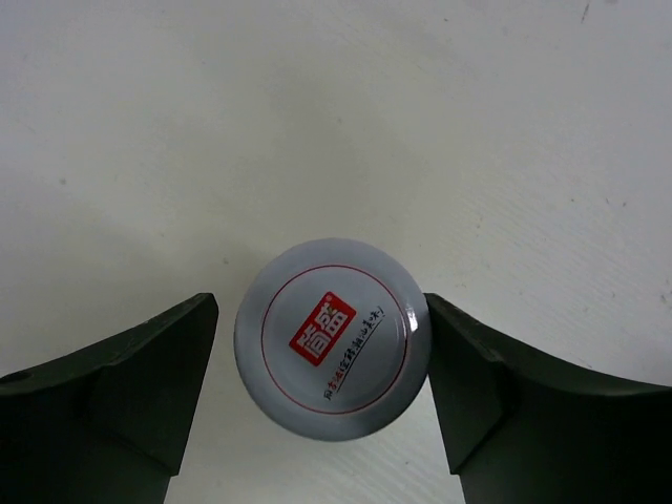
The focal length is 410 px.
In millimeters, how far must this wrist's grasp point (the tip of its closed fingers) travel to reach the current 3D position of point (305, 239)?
81

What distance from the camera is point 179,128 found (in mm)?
231

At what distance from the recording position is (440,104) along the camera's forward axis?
0.25 meters

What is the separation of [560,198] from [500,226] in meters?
0.04

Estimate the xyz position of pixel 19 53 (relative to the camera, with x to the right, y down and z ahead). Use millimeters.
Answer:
(-176, -116, 230)

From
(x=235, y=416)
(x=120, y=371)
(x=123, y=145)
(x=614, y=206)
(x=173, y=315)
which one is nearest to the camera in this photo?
(x=120, y=371)

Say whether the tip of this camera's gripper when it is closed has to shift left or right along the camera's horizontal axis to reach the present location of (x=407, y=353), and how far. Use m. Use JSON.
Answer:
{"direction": "right", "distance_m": 0.029}

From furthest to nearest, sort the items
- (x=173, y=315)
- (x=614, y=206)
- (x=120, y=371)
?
(x=614, y=206)
(x=173, y=315)
(x=120, y=371)

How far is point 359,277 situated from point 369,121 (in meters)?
0.14

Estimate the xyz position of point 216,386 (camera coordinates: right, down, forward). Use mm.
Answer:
(-57, 66, 207)

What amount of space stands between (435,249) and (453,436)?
0.14 meters

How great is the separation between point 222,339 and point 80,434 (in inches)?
5.62

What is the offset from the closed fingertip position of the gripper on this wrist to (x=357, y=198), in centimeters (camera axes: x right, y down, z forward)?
(2.1, -5.0, 8.3)

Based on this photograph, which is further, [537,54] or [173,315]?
[537,54]

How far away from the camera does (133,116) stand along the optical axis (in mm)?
230

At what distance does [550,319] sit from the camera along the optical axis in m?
0.23

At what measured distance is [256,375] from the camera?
0.12 m

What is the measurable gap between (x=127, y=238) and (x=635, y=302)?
0.29 meters

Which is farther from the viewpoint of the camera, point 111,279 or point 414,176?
point 414,176

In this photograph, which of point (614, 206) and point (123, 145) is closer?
point (123, 145)

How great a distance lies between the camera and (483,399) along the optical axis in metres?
0.09

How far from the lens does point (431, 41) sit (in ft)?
0.84

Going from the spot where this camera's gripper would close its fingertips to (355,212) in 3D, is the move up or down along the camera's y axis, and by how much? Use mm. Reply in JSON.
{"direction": "up", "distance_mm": 42}

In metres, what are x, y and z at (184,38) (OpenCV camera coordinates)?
(-0.086, -0.131, 0.242)

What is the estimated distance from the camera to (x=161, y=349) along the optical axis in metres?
0.10

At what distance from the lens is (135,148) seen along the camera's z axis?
0.743ft

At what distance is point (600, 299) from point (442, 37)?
0.612 ft
